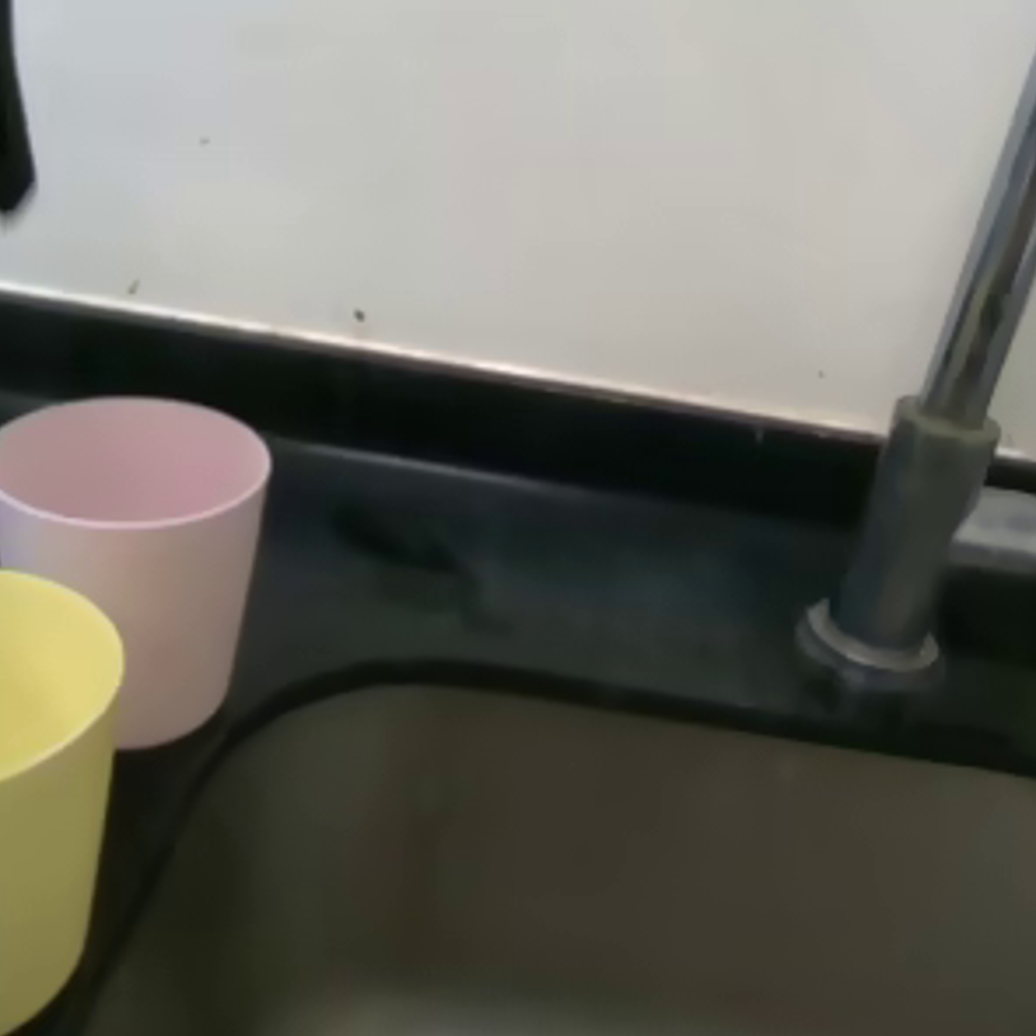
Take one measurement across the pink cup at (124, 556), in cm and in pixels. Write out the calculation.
Real size ≈ 10.1 cm
Edge pixels: (124, 400), (124, 747)
Size in the image = 747 - 400 = 347 px
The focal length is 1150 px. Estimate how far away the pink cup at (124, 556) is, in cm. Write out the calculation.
Depth = focal length · real size / size in the image = 1150 · 10.1 / 347 = 33.5 cm
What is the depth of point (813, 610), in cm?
43.4
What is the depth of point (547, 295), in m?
0.48
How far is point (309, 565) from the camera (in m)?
0.43
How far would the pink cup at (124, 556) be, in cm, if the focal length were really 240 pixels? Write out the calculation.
Depth = focal length · real size / size in the image = 240 · 10.1 / 347 = 7.0 cm
